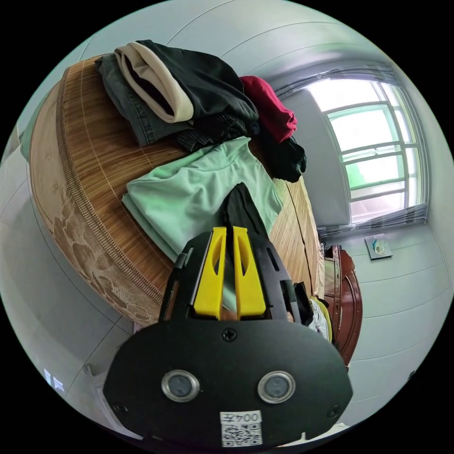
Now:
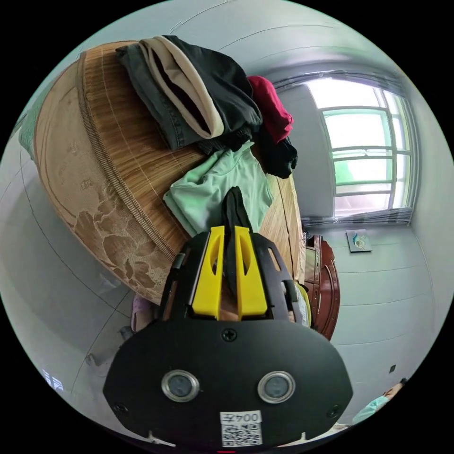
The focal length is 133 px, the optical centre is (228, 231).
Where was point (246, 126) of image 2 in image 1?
[232, 113]
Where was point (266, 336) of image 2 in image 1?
on the gripper
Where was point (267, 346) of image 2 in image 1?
on the gripper
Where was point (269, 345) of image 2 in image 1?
on the gripper
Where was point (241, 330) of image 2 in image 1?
on the gripper
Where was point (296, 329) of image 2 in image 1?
on the gripper
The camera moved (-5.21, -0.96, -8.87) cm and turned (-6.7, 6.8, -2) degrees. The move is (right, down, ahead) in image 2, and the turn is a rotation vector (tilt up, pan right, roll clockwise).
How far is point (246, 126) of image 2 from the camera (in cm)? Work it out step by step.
Same point in image 1: (232, 113)
Lens distortion: too large to triangulate
Estimated depth: about 28.6 cm
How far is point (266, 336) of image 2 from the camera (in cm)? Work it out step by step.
Same point in image 1: it moves with the camera, so can't triangulate
Estimated depth: about 4.6 cm
